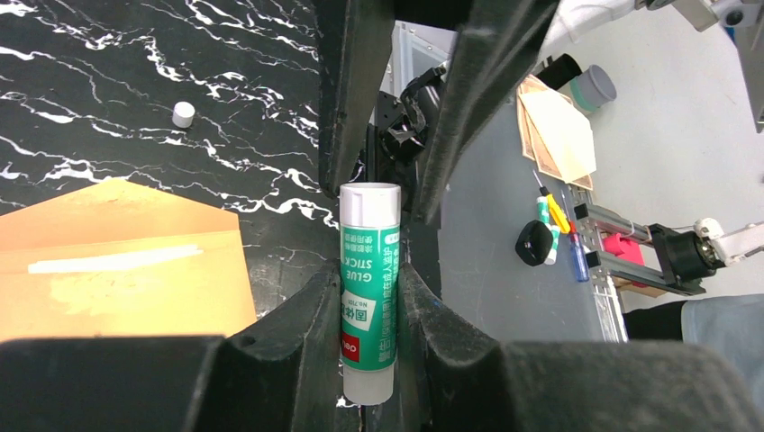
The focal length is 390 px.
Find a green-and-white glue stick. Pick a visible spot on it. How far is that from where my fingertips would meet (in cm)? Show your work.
Where the fingertips would meet: at (368, 266), depth ~ 14.9 cm
Green-and-white glue stick: at (369, 200), depth ~ 11.6 cm
Forward = object depth - fingertip depth = 11.6 - 14.9 = -3.3 cm
Right of the fingertips ~ 0.1 cm
Down from the fingertips ~ -2.4 cm
Distance = sqrt(forward**2 + right**2 + down**2) = sqrt((-3.3)**2 + 0.1**2 + (-2.4)**2) = 4.1 cm
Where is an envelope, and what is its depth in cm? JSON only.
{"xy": [122, 265], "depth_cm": 34.9}
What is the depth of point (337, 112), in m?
0.112
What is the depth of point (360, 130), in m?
0.128
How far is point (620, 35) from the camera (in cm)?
248.2
